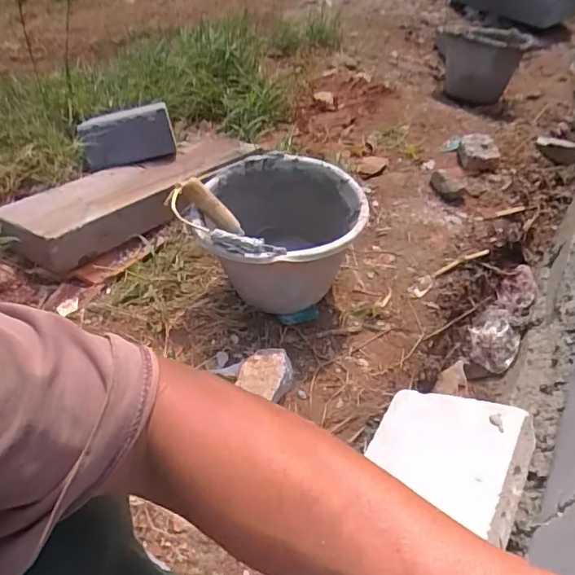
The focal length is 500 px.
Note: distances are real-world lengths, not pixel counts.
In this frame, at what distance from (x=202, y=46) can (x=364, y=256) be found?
0.977 m

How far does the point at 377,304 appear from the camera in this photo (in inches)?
35.79

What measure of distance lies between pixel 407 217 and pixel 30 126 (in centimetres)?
93.3

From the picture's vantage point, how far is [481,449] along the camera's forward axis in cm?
68.3

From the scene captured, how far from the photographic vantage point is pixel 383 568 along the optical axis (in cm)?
20.8

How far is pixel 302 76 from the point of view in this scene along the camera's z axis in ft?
5.639

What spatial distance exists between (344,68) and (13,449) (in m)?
1.968

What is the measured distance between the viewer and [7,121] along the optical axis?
1241 mm

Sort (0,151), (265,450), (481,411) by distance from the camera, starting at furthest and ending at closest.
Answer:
(0,151) > (481,411) > (265,450)

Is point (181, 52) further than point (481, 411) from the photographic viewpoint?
Yes

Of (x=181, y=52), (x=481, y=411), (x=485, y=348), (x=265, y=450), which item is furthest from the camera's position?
(x=181, y=52)

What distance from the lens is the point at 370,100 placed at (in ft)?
5.197

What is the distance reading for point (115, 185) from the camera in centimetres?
108.3

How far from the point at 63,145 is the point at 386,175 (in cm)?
78.5

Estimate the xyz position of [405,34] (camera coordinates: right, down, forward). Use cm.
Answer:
(54.5, -117.2, 230.6)

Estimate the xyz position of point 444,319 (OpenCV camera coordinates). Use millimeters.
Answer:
(299, 61, 948)

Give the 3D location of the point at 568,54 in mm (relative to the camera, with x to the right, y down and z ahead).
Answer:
(1171, -967, 2070)

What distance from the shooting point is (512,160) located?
4.276 ft

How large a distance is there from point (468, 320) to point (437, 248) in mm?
161

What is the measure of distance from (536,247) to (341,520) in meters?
1.137

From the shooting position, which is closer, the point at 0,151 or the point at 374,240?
the point at 374,240

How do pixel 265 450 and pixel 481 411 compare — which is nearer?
pixel 265 450

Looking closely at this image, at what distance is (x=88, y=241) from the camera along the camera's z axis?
954 millimetres
